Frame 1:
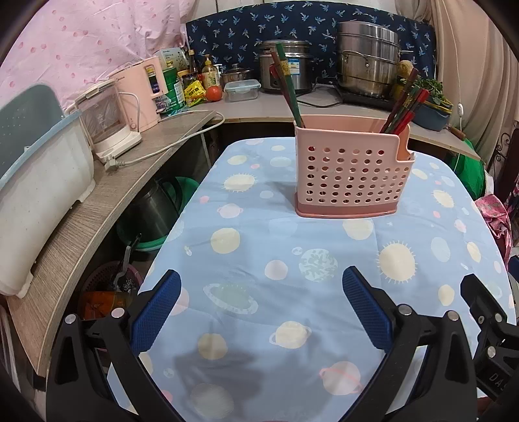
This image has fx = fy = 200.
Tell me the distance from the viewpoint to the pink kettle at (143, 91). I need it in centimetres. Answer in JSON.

{"value_cm": 48.5}

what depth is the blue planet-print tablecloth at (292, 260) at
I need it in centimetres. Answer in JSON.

{"value_cm": 25.9}

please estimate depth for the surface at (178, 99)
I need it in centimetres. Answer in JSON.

{"value_cm": 67.0}

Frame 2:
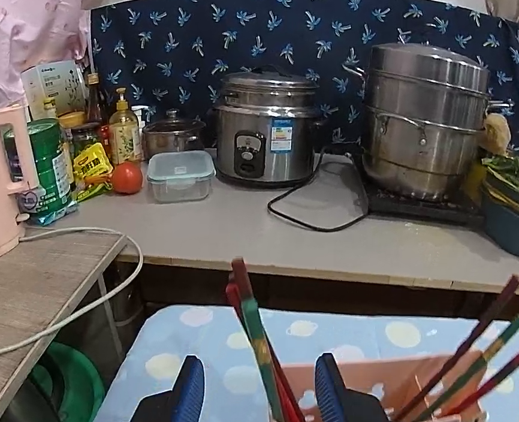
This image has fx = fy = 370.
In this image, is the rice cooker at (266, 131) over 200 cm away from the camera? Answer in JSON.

{"value": false}

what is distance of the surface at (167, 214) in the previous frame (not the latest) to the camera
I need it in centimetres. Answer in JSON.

{"value_cm": 59.9}

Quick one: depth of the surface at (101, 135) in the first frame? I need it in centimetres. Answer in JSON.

{"value_cm": 41.2}

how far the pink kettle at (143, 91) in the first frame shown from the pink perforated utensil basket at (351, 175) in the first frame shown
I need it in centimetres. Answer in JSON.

{"value_cm": 65.6}

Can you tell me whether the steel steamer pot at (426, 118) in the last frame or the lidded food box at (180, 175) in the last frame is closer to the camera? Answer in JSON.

{"value": "steel steamer pot"}

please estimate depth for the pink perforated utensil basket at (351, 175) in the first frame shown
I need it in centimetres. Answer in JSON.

{"value_cm": 24.9}

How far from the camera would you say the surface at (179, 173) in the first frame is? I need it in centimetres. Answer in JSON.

{"value_cm": 74.4}

